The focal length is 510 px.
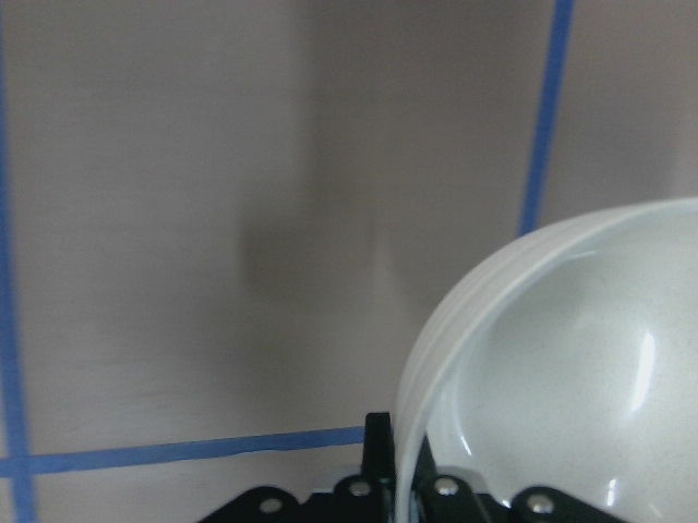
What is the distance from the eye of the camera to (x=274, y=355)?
25.2 centimetres

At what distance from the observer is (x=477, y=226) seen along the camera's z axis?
258 mm

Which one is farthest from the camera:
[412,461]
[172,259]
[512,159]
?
[512,159]

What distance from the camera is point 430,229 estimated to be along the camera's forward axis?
0.832 ft

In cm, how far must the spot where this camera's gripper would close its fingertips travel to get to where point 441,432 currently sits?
4.0

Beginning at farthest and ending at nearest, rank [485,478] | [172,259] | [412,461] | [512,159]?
[512,159], [172,259], [485,478], [412,461]

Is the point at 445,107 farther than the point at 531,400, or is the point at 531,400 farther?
the point at 445,107

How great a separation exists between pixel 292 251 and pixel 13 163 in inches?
4.80

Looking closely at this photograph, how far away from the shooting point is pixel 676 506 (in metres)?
0.18

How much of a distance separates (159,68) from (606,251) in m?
0.19

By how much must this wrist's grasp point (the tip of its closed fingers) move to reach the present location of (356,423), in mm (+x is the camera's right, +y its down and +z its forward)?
(-10, 28, 111)

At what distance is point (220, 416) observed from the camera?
0.25 meters

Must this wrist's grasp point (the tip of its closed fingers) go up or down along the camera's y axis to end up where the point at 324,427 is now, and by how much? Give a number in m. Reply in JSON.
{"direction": "down", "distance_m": 0.030}

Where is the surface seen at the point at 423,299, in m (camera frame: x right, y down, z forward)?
(0.037, 0.018, 0.262)

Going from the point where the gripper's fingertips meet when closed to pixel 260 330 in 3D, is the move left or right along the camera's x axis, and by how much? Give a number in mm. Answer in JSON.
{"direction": "left", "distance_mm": 57}

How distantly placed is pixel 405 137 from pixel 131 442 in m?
0.20

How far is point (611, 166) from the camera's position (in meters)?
0.27

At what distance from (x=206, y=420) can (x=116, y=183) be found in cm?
12.2

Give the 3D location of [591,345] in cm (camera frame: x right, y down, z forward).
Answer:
(9.3, 3.2, 19.7)

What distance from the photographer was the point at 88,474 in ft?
0.81

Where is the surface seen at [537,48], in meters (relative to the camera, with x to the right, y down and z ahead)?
(0.089, -0.103, 0.243)

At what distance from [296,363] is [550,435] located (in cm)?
12.1

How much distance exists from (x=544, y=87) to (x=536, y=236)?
136 millimetres

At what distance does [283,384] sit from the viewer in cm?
25.7

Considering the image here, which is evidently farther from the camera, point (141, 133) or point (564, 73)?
point (564, 73)

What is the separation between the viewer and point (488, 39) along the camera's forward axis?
9.32 inches

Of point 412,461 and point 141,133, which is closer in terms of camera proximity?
point 412,461
